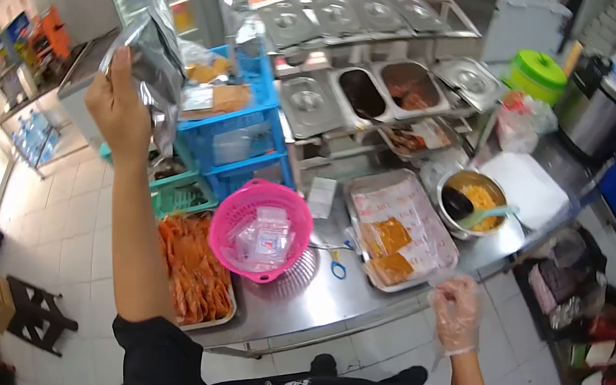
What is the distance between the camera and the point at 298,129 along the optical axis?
0.594 meters

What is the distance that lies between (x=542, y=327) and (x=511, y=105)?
1.315 meters

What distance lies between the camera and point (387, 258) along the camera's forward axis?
65.5cm

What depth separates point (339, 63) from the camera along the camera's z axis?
693mm

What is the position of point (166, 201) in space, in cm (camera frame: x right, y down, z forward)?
(-41.9, 3.1, 79.9)

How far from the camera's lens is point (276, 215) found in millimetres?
725

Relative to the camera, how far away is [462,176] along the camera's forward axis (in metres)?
0.666

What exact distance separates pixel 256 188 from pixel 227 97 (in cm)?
21.4

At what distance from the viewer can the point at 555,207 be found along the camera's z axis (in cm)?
65.4

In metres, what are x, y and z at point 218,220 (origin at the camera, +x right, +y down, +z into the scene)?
(-0.200, 0.064, 0.632)

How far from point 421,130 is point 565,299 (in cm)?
135.9

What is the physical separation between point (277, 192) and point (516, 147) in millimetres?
801

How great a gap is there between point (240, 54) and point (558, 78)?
1.039 metres

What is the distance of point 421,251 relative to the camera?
26.23 inches

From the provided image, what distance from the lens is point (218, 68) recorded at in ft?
2.000

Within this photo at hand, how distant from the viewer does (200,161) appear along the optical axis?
63.7 cm

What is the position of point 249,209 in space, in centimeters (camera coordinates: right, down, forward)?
(-14.4, 4.2, 71.8)
